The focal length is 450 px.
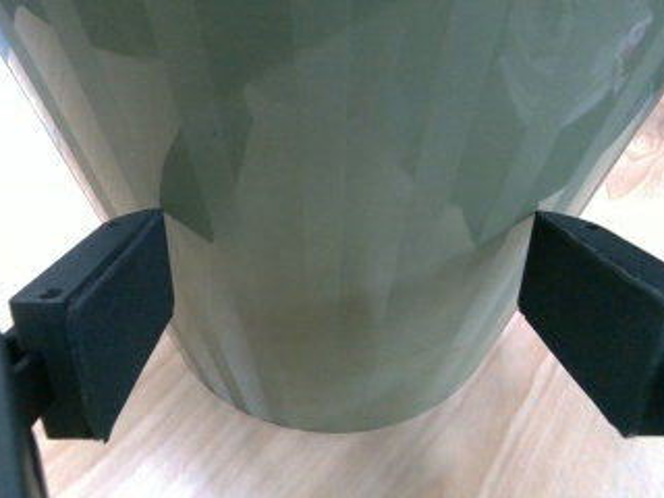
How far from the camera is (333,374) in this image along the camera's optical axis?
0.146 metres

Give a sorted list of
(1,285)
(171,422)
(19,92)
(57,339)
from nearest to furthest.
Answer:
(57,339) < (171,422) < (1,285) < (19,92)

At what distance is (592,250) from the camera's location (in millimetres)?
82

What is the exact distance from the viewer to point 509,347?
8.06 inches

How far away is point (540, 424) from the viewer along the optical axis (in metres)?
0.180

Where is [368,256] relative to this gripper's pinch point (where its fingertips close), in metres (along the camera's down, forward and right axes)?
(0.006, 0.001, 0.007)

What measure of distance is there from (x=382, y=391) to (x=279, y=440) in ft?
0.158

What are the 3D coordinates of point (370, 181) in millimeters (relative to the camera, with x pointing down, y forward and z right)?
(-14, 93, 8)

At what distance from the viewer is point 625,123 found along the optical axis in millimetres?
108

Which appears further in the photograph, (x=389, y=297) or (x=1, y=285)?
(x=1, y=285)

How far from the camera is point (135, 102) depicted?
8.6 centimetres

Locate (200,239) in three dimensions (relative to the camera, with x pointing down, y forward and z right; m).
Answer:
(-0.002, 0.096, -0.028)

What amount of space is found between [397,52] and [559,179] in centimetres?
4.7

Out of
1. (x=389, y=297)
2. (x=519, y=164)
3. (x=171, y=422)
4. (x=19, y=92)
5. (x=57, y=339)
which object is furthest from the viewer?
(x=19, y=92)

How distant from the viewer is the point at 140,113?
0.288 feet

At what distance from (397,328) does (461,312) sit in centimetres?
1.9

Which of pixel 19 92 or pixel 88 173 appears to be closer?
pixel 88 173

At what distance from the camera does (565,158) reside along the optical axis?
0.104m

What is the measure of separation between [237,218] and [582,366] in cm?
7.6

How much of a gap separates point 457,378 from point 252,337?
0.289ft

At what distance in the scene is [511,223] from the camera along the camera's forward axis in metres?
0.099

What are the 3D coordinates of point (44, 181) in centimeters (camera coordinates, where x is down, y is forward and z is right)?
(-4.5, 29.2, -19.0)

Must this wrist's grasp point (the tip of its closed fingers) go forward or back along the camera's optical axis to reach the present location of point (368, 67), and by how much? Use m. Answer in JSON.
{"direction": "back", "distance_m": 0.032}

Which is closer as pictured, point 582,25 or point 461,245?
point 582,25

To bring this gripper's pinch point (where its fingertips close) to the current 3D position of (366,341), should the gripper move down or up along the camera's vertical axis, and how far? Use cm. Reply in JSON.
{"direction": "down", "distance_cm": 3.2}

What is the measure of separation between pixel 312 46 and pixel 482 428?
0.160 meters

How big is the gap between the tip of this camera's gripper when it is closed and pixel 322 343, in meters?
0.042
